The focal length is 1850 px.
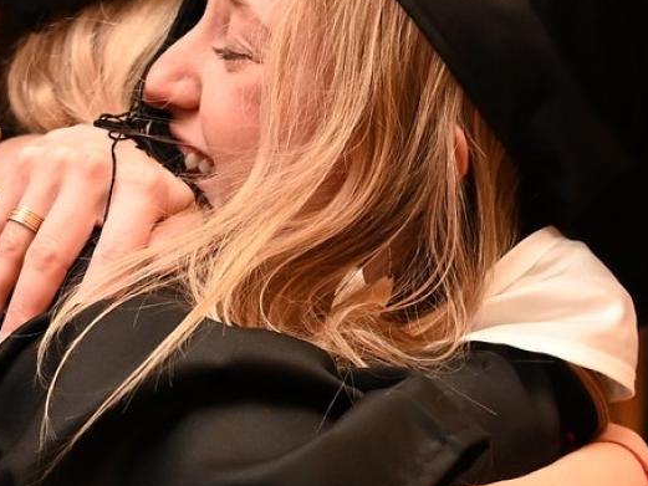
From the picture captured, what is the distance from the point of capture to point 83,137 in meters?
1.22

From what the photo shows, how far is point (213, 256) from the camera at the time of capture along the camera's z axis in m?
1.10

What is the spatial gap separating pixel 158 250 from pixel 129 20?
35 centimetres

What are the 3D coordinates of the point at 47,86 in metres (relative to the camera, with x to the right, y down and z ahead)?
(-0.21, -0.12, 1.43)

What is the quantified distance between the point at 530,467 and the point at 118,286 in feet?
0.92

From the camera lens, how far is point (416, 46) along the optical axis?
1152 mm

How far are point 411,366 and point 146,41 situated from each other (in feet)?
1.33

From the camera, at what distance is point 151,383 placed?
995 millimetres

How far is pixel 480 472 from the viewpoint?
1.08 metres

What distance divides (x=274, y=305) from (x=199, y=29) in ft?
0.72

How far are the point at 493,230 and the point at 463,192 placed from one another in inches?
1.4

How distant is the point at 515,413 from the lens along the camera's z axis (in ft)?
3.68

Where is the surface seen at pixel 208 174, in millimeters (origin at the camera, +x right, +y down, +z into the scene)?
(-75, -44, 1201)

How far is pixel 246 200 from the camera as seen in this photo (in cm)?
112

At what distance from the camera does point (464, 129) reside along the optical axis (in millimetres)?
1175

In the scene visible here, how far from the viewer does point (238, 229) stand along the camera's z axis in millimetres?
1107

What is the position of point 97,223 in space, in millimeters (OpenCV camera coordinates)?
(-140, -12, 1139)
